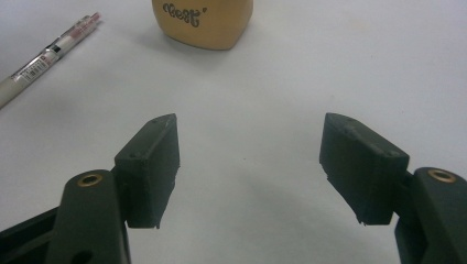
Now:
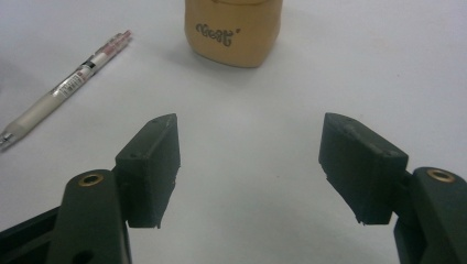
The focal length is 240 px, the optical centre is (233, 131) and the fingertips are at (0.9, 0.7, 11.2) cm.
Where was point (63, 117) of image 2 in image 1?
[26, 103]
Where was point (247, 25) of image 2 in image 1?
[213, 4]
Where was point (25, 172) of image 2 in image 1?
out of view
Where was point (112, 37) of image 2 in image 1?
[80, 20]
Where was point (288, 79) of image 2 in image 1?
[260, 61]
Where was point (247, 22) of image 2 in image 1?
[213, 1]
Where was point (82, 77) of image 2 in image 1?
[46, 61]
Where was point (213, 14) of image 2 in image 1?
out of view
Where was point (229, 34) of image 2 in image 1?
[196, 14]
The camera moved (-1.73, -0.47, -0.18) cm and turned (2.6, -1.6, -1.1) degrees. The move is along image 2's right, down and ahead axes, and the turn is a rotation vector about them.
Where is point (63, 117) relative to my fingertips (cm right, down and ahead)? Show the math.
Match in image 1: (26, 103)
Lens distortion: small
Without the rotation = (26, 103) rotated by (-2.6, 1.6, 1.1) degrees = (39, 111)
Shift in x = 39 - 63 = -24 px
Pixels from centre = 39 - 233 = -194 px
Depth = (focal length * move right - pixels from centre * move ahead) / shift = (240 * (-1.73) - (-194) * (-0.18)) / (-24) = (-415.2 - 34.92) / (-24) = -450.12 / (-24) = 18.8 cm
Right of the camera = (x - centre x) * depth / focal length = (63 - 233) * 18.8 / 240 = -13.3 cm
Down from the camera = (y - centre y) * depth / focal length = (117 - 131) * 18.8 / 240 = -1.1 cm
Offset = (right, down, depth) - fingertips = (-13.3, -1.1, 18.8) - (0.9, 0.7, 11.2) = (-14.2, -1.8, 7.6) cm
Would the fingertips close on that exact spot? no
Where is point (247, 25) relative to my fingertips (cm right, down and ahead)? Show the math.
Match in image 1: (213, 4)
Lens distortion: small
Without the rotation = (213, 4) rotated by (-2.6, 1.6, 1.1) degrees = (222, 18)
Shift in x = 222 - 247 = -25 px
Pixels from centre = 222 - 233 = -11 px
Depth = (focal length * move right - pixels from centre * move ahead) / shift = (240 * (-1.73) - (-11) * (-0.18)) / (-25) = (-415.2 - 1.98) / (-25) = -417.18 / (-25) = 16.7 cm
Right of the camera = (x - centre x) * depth / focal length = (247 - 233) * 16.7 / 240 = 1.0 cm
Down from the camera = (y - centre y) * depth / focal length = (25 - 131) * 16.7 / 240 = -7.4 cm
Offset = (right, down, depth) - fingertips = (1.0, -7.4, 16.7) - (0.9, 0.7, 11.2) = (0.1, -8.1, 5.5) cm
Would the fingertips close on that exact spot? no
